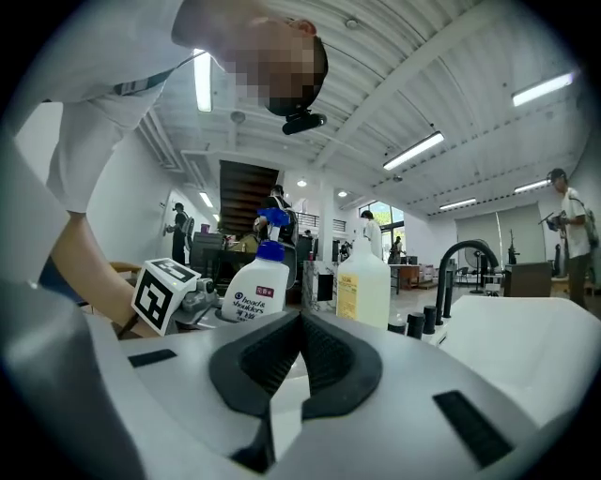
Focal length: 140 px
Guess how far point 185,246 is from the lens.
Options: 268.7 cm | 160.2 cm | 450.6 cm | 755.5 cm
268.7 cm
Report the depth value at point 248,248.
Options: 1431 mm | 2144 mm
2144 mm
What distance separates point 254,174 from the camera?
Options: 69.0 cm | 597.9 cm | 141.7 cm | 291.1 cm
291.1 cm
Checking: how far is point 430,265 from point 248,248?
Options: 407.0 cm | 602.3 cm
602.3 cm
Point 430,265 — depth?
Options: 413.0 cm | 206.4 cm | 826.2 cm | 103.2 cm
413.0 cm
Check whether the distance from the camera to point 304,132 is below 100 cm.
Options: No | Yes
No
